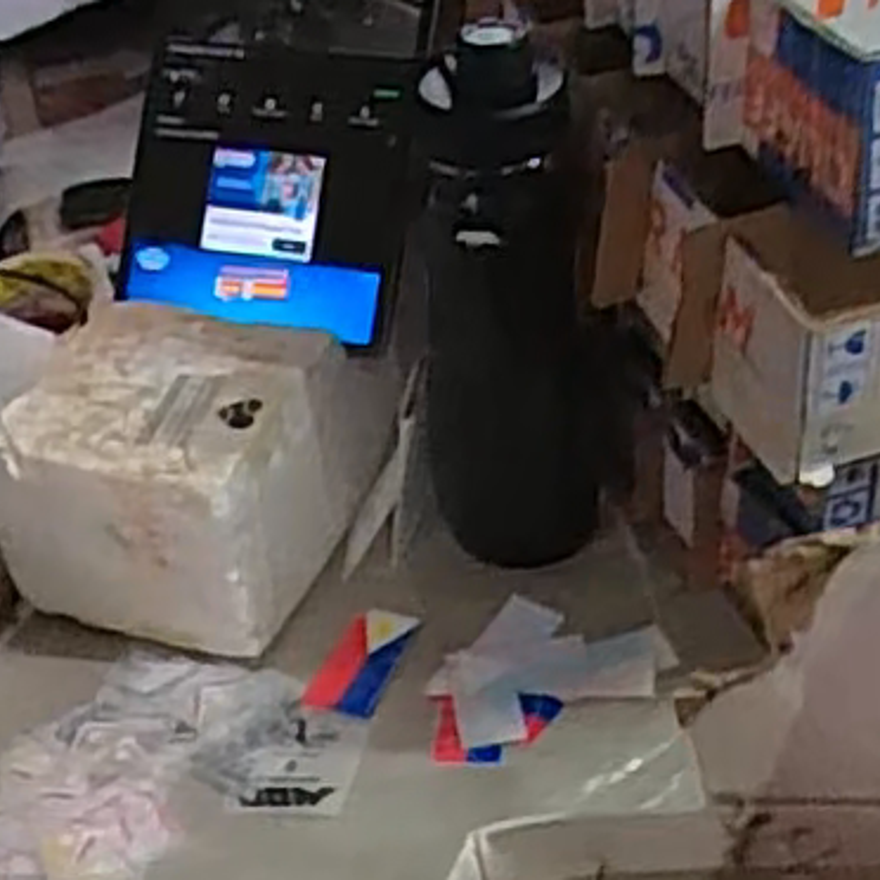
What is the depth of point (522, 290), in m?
0.675
